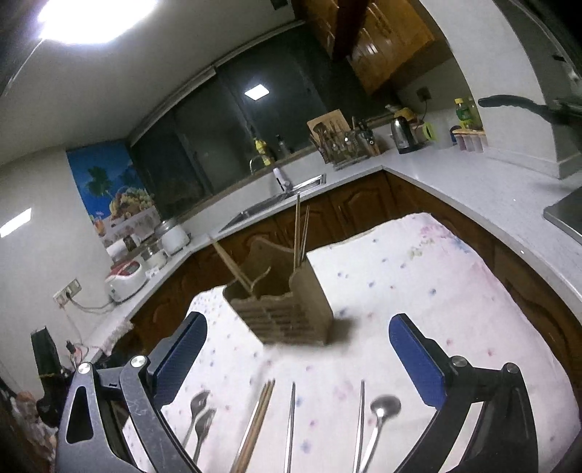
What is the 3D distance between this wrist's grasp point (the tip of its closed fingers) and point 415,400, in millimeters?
206

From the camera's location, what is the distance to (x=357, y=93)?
151.1 cm

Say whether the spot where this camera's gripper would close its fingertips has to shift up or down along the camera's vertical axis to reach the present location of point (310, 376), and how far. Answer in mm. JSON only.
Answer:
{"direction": "down", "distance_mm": 154}

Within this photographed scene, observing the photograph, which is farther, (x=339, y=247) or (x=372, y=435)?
(x=339, y=247)

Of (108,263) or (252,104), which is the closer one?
(108,263)

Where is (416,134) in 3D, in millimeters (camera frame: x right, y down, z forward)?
(789, -748, 1167)

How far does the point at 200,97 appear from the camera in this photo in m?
1.661

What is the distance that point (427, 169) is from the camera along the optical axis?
70.9 centimetres

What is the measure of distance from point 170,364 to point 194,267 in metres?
1.627

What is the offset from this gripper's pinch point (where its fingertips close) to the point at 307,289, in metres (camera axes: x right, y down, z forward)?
(0.017, 0.024, 0.199)

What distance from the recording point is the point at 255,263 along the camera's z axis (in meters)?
0.389

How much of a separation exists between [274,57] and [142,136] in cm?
162.5

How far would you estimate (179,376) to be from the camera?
2.89 inches

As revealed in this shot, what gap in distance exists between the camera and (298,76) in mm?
1517

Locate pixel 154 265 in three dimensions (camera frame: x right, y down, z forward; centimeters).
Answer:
(-107.4, 12.0, 146.2)

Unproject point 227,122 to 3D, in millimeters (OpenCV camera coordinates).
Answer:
(-624, -1166, 1765)

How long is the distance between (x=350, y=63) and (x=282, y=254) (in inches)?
75.90

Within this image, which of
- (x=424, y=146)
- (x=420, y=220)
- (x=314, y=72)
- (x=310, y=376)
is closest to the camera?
(x=310, y=376)

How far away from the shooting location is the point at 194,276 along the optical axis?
150.3 centimetres

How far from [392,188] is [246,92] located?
5.015ft

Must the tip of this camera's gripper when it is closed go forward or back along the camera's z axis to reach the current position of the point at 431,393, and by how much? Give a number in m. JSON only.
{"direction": "back", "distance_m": 0.071}

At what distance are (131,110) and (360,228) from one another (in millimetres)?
2282

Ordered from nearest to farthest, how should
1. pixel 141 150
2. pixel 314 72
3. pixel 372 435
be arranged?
1. pixel 372 435
2. pixel 314 72
3. pixel 141 150

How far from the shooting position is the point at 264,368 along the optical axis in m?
0.349

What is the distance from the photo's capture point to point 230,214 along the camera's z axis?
6.470 feet

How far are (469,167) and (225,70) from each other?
2.105m

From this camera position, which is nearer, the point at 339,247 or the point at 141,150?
the point at 339,247
